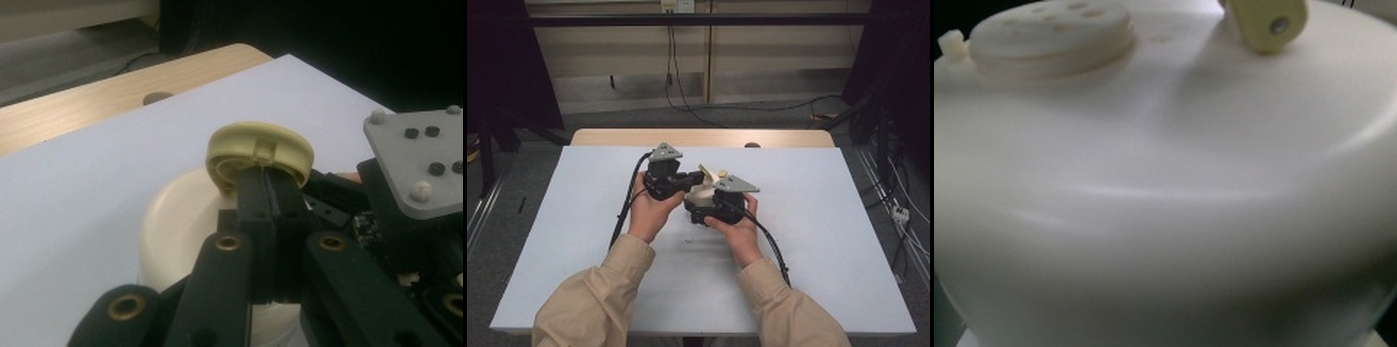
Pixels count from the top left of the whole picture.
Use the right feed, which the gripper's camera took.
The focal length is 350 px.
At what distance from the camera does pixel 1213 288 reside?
4.5 cm

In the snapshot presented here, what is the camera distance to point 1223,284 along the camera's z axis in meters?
0.045

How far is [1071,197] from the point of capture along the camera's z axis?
0.045 m

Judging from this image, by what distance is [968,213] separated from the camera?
0.151 feet

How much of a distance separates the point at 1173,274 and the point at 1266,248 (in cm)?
1.2

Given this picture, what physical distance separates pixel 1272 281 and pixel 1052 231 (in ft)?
0.095

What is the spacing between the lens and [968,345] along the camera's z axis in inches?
4.88

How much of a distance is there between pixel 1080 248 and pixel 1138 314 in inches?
0.46

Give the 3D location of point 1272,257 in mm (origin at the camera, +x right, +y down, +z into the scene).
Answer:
(13, 11, 46)

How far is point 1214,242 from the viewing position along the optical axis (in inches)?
1.75

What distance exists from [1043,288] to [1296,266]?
0.033m

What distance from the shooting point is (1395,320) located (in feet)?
0.272

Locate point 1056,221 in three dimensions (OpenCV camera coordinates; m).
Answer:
(-0.014, 0.006, 0.044)

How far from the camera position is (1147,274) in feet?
0.143
